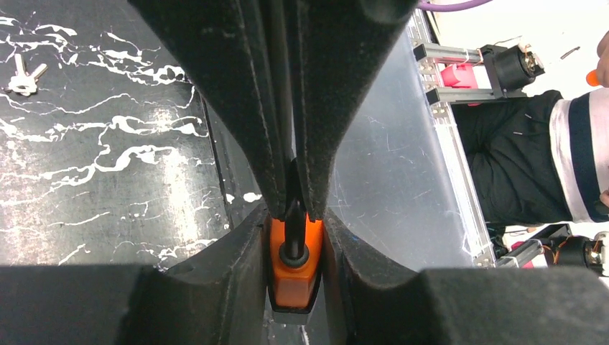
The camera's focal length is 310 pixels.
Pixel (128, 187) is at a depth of 13.9 inches.
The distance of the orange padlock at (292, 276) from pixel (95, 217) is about 12.2 inches.
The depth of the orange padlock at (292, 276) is 4.3 inches.
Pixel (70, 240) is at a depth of 12.4 inches.
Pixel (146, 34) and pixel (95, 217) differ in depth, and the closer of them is pixel (95, 217).
